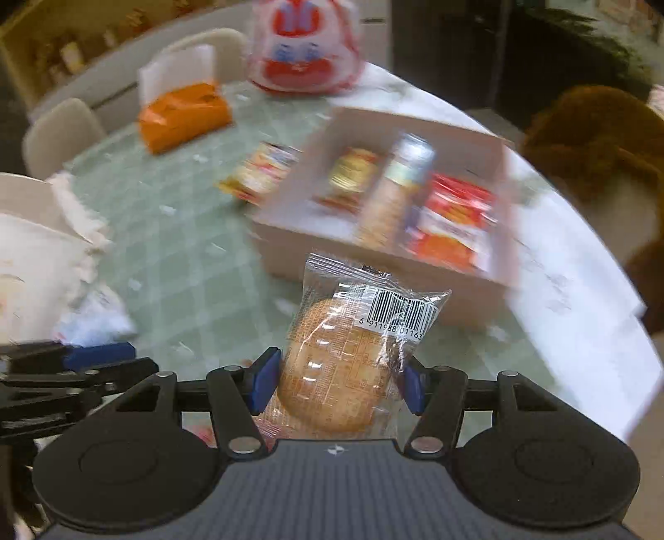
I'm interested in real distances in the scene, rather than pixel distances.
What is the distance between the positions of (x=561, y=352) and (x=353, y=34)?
20.97 inches

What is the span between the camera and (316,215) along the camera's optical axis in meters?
0.31

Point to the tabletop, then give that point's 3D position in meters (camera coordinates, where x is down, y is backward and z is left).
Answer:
(174, 245), at (-0.039, -0.311, 0.180)

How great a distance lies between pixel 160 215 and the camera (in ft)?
1.12

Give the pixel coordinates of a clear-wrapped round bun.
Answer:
(336,369)

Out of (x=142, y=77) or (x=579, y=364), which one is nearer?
(x=579, y=364)

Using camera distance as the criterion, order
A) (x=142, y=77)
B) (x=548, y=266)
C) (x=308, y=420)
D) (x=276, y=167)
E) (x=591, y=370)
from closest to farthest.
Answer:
(x=308, y=420)
(x=591, y=370)
(x=548, y=266)
(x=276, y=167)
(x=142, y=77)

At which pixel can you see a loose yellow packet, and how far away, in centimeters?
[261,170], 32.2 centimeters

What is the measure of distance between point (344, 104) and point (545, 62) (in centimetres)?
185.1

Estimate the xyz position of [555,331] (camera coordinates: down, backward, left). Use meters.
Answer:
(0.045, -0.223, -0.195)

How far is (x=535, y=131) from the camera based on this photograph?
0.54 m

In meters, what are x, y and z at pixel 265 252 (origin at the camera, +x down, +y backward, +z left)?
(-0.023, -0.253, 0.059)

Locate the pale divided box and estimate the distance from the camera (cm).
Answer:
(290, 245), 23.3 cm

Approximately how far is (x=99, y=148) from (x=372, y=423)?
0.68 meters

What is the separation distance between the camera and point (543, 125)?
0.52 metres

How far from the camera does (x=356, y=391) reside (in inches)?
4.56

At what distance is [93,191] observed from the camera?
0.41 metres

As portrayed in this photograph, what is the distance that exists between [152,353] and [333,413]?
210 millimetres

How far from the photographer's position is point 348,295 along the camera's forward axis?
128 mm

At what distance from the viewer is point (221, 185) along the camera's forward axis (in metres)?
0.32

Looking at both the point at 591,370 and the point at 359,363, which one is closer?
the point at 359,363
